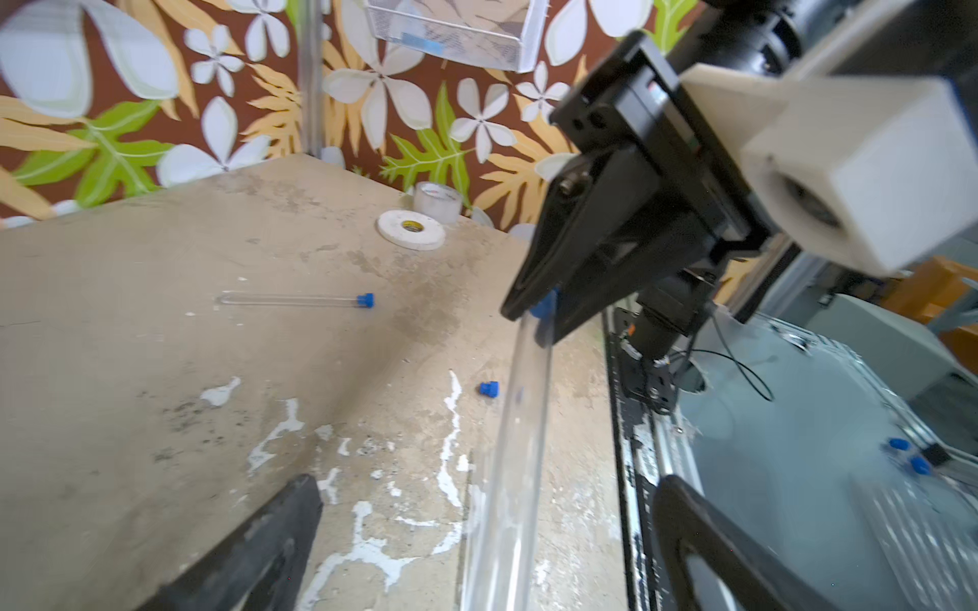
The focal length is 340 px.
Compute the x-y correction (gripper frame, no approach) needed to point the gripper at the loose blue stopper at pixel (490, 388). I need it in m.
To center the loose blue stopper at pixel (490, 388) on the tool axis, the gripper moves 0.004 m to the right and 0.167 m down.
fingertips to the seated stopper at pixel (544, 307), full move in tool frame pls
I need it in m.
Head 0.026 m to the right, 0.014 m up and 0.077 m forward.
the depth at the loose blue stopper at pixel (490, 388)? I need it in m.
Looks like 0.384 m.
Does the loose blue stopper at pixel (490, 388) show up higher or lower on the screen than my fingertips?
The loose blue stopper at pixel (490, 388) is higher in the 2D image.
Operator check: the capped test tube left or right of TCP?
Left, I think.
